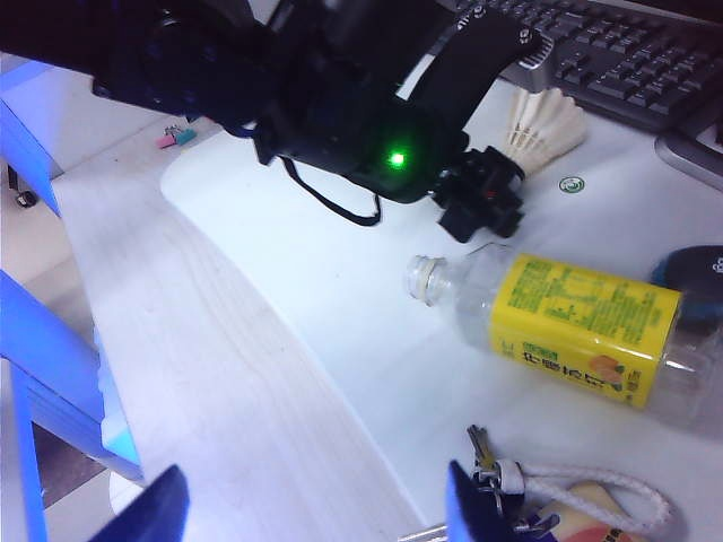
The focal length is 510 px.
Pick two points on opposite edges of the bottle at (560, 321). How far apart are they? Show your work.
Actual size ≈ 6.1 cm
Opposite edges: (542, 370), (581, 268)
Apparent size = sqrt((581 - 542)^2 + (370 - 268)^2) = 109 px
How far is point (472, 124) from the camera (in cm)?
48.9
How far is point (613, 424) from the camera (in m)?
0.283
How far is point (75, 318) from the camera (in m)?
1.723
